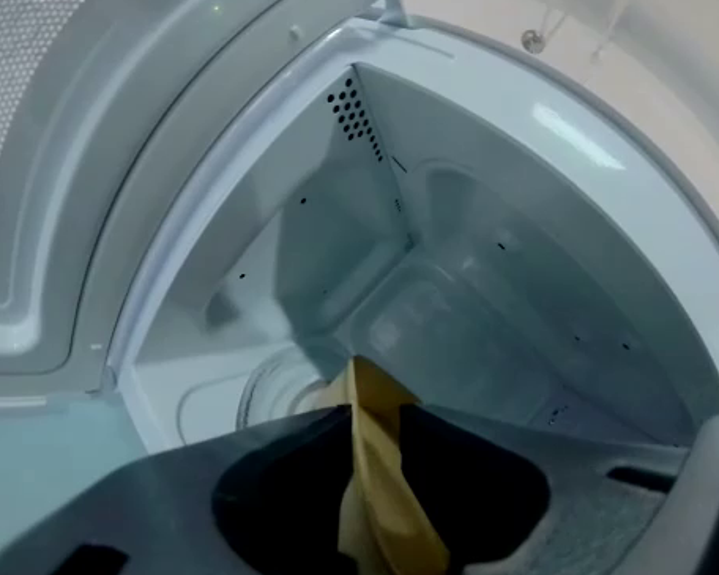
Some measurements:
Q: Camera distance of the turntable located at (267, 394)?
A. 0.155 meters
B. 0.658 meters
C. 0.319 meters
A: A.
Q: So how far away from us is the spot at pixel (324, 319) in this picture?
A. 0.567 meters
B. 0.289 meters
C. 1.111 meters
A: B.
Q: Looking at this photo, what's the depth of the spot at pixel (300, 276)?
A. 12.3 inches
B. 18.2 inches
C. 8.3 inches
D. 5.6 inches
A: C.
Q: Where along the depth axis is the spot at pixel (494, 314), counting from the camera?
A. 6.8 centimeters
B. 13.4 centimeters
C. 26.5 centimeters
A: C.
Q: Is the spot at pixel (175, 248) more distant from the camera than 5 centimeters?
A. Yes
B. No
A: A.
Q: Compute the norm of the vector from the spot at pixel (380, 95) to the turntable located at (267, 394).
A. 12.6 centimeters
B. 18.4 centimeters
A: B.
